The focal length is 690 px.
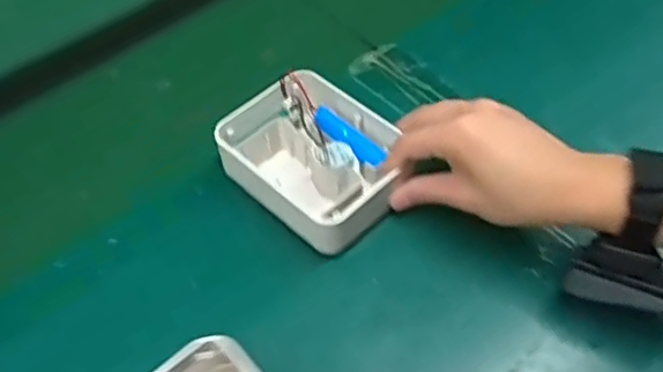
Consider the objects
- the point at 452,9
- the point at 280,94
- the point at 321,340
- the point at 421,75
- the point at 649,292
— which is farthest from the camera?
the point at 452,9

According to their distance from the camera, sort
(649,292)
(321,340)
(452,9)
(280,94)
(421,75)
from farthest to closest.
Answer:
(452,9)
(421,75)
(280,94)
(321,340)
(649,292)

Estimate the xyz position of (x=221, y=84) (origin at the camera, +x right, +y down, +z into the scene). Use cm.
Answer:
(-10.1, -9.3, 63.5)

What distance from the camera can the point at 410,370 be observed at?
435mm

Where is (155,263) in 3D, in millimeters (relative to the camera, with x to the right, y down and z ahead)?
(-127, 56, 499)

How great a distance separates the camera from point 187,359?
0.40m

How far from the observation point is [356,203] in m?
0.47

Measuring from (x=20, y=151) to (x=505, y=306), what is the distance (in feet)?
1.40

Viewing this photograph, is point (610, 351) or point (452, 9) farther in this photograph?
point (452, 9)

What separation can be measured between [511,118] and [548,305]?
0.425 ft

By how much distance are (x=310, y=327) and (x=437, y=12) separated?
0.37 meters

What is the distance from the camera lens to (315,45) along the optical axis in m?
0.65

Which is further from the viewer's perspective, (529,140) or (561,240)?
(561,240)

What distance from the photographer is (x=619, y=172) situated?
41.4 centimetres

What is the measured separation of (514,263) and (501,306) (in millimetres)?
36

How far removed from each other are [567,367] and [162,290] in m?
0.28

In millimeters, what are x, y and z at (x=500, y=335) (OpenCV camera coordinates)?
(110, 98, 452)

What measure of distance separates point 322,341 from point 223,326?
0.239ft

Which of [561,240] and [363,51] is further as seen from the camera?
[363,51]

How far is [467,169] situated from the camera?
44.5 centimetres

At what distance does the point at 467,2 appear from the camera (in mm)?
687

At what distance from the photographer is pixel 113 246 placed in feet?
1.66

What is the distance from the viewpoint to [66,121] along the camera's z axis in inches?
24.35
